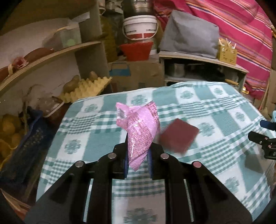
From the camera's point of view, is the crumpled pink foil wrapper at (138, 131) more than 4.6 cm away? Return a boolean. True
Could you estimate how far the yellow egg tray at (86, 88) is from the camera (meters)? The depth is 0.585 m.
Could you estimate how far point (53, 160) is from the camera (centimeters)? It's roughly 17.3 cm from the lens.
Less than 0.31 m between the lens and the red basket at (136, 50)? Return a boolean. False
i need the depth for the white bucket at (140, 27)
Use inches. The depth is 26.4 in.
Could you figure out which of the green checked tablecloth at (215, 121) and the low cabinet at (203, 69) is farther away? My answer is the low cabinet.
